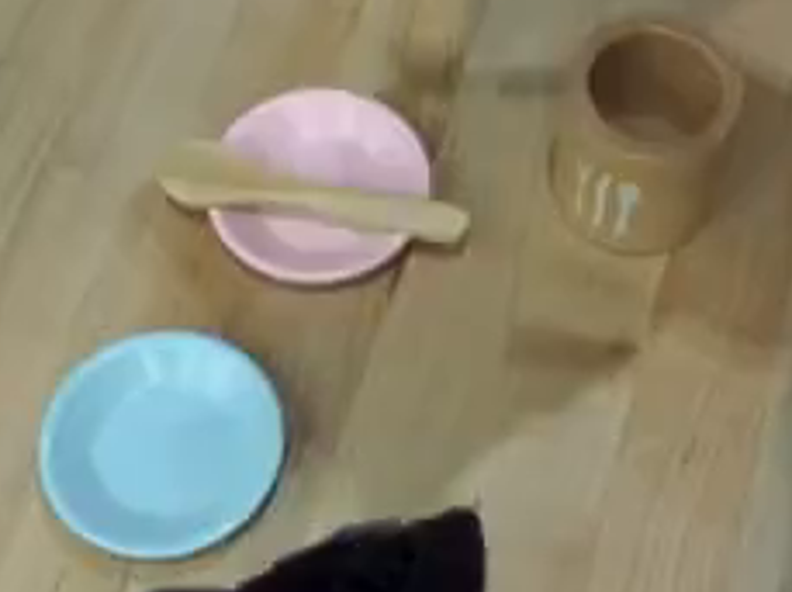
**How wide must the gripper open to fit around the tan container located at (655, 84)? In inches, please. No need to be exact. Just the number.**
2

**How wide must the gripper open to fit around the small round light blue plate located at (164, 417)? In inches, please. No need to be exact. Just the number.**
3

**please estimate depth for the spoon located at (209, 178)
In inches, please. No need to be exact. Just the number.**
17

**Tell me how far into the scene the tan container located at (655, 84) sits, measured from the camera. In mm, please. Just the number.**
428

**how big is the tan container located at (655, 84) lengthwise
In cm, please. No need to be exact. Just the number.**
8

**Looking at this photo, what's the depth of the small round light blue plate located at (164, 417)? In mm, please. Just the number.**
420

